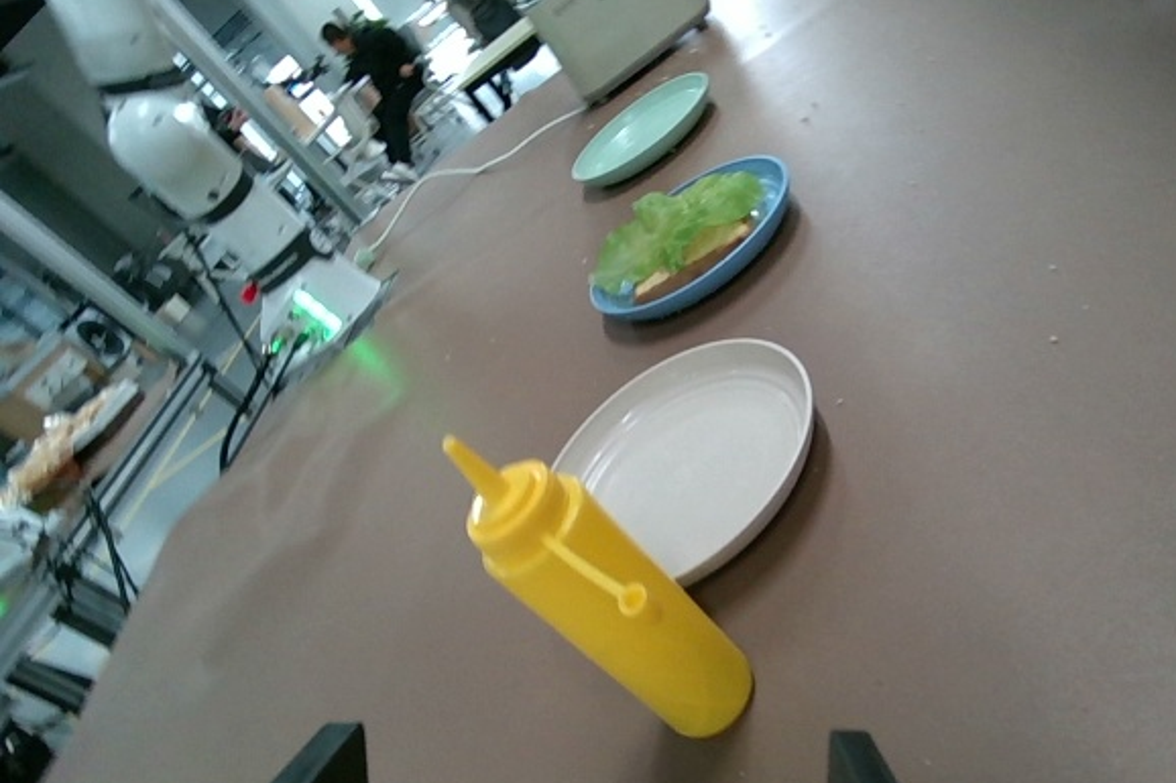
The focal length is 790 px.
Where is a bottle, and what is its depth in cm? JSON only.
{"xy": [603, 594], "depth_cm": 29.0}
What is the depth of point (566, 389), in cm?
66.5
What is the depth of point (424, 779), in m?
0.443
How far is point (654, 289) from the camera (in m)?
0.652
